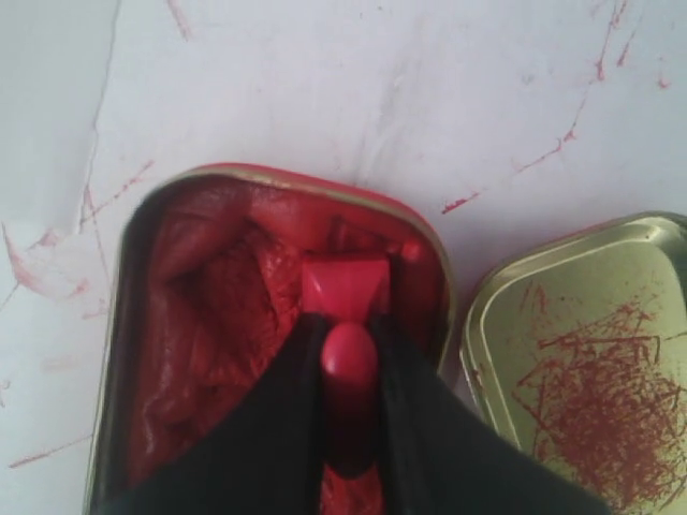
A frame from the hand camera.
Tell me the distance from the camera to the red stamp near [344, 285].
1: 0.117 m
2: 0.068 m
3: 0.039 m
Answer: 1
From the camera's point of view, is the red tin near [280, 178] or point [561, 377] farther away?
1: the red tin near [280, 178]
2: point [561, 377]
Answer: 2
Not the pixel distance, the real one: how far is the red stamp near [344, 285] from the red tin near [280, 178]?
1: 0.075 m
2: 0.041 m
3: 0.022 m
Answer: 2
